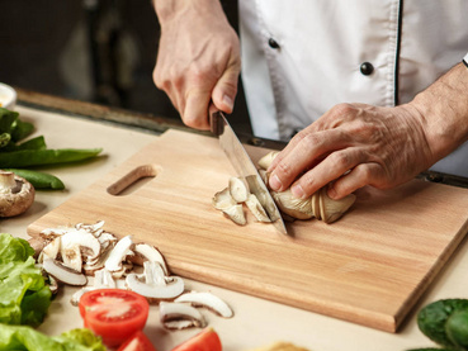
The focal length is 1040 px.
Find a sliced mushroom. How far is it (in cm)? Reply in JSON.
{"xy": [207, 303], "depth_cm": 99.1}
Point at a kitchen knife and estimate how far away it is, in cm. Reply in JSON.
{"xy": [245, 166], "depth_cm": 116.5}
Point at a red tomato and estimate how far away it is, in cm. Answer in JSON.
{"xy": [113, 313], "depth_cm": 93.7}
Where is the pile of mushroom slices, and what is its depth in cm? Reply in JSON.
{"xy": [122, 271], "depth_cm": 103.1}
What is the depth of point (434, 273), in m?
1.029
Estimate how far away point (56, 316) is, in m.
0.984
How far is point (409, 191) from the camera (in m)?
1.160
